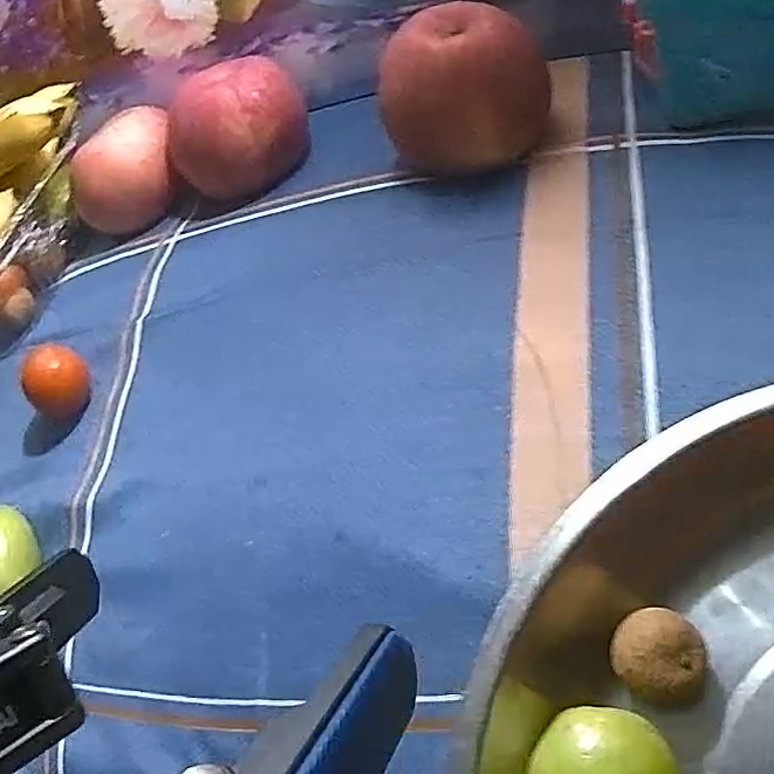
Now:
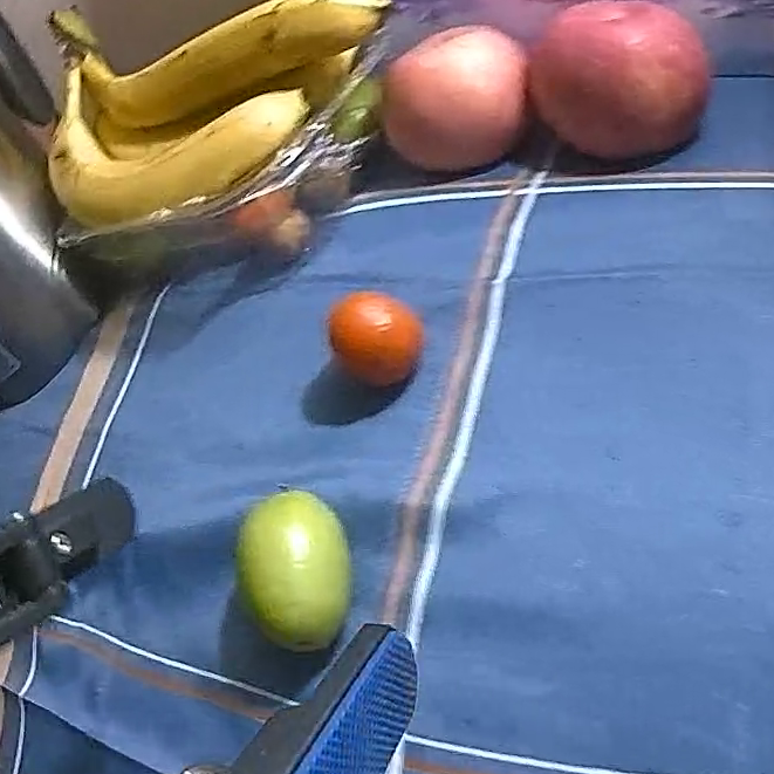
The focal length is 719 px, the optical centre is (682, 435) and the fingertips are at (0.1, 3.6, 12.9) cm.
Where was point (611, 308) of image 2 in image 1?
[213, 326]
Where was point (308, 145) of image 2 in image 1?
[13, 234]
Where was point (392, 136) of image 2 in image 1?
[82, 212]
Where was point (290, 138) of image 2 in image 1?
[4, 230]
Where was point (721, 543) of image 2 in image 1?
[251, 505]
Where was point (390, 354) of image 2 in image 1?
[61, 391]
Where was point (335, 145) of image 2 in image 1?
[38, 229]
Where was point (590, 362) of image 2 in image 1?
[189, 373]
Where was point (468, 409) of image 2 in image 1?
[114, 426]
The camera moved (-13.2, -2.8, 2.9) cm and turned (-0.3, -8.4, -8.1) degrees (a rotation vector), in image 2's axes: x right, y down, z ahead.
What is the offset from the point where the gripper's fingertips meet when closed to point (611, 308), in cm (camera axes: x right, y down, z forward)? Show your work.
Match in image 1: (213, 326)
Lens distortion: too large to triangulate
Depth ≈ 25.9 cm
Right of the camera = (x - centre x) * depth / focal length = (611 - 682) * 25.9 / 719 = -2.6 cm
Down from the camera = (y - centre y) * depth / focal length = (308 - 435) * 25.9 / 719 = -4.6 cm
Offset = (right, down, depth) - fingertips = (-2.6, -4.6, 25.9) - (0.1, 3.6, 12.9) = (-2.7, -8.2, 13.0) cm
If I closed now, would that point be between the fingertips? no
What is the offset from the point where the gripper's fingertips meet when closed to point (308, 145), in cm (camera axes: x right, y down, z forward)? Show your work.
Match in image 1: (13, 234)
Lens distortion: too large to triangulate
Depth ≈ 25.8 cm
Right of the camera ≈ -15.9 cm
Down from the camera ≈ -12.3 cm
Offset = (right, down, depth) - fingertips = (-15.9, -12.3, 25.8) - (0.1, 3.6, 12.9) = (-16.0, -15.9, 12.9) cm
If I closed now, would that point be between the fingertips? no
